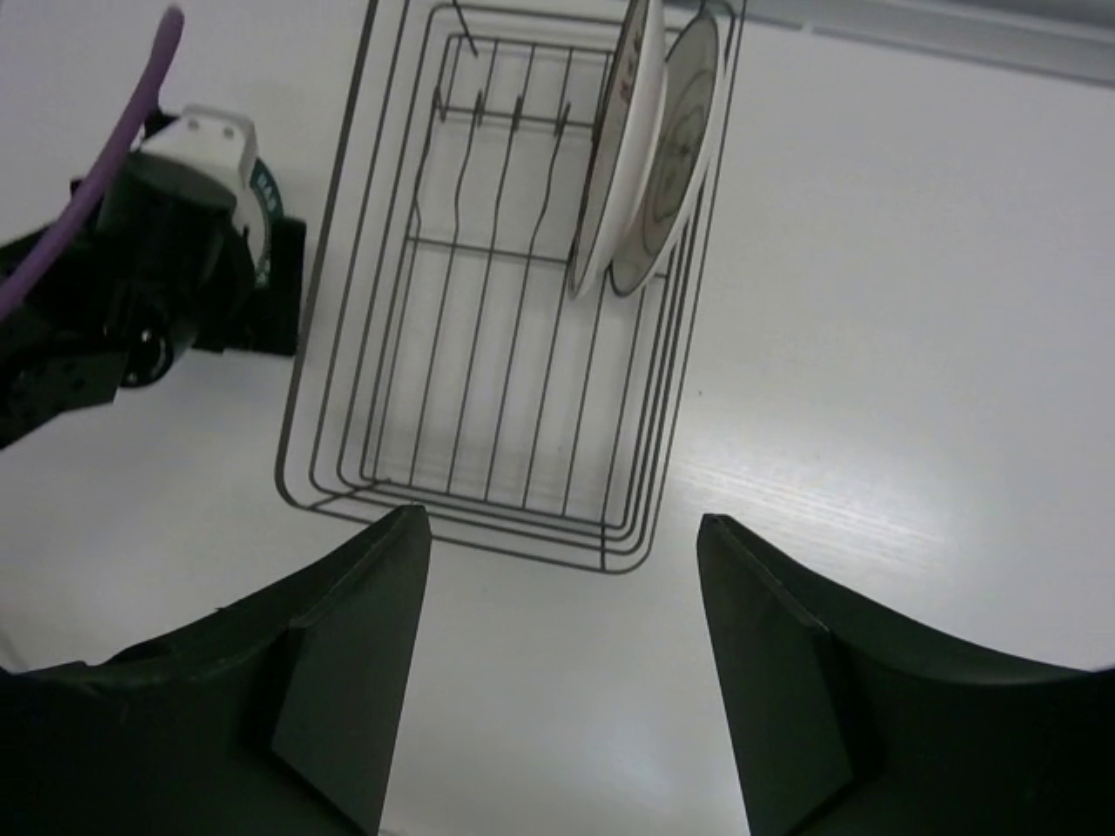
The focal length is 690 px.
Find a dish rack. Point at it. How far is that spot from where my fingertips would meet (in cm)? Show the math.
Where the fingertips would meet: pixel (557, 526), depth ≈ 14.9 cm
Dish rack: pixel (478, 396), depth ≈ 54.0 cm
Ahead = object depth − fingertip depth = 54.0 − 14.9 = 39.1 cm
Right of the fingertips ≈ -7.0 cm
Down from the fingertips ≈ -4.5 cm
Total distance = √(ahead² + right² + down²) = √(39.1² + (-7.0)² + (-4.5)²) = 40.0 cm
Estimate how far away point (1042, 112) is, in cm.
51.1
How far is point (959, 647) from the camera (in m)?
0.077
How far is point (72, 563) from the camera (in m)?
0.575
